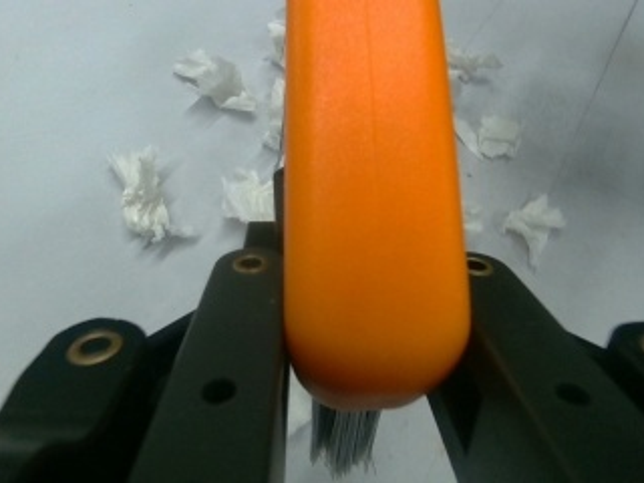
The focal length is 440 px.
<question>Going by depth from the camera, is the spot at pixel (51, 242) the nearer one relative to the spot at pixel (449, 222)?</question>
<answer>No.</answer>
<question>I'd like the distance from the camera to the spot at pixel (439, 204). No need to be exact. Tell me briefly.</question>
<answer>The spot at pixel (439, 204) sits 71 millimeters from the camera.</answer>
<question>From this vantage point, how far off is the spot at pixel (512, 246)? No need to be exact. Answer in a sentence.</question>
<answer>The photo places the spot at pixel (512, 246) at a depth of 231 millimeters.</answer>
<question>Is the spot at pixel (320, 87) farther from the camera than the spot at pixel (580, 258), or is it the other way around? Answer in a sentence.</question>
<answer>Out of the spot at pixel (320, 87) and the spot at pixel (580, 258), the one further from the camera is the spot at pixel (580, 258).</answer>
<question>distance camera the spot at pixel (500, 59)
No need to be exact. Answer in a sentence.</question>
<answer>From where the picture was taken, the spot at pixel (500, 59) is about 313 millimeters away.</answer>
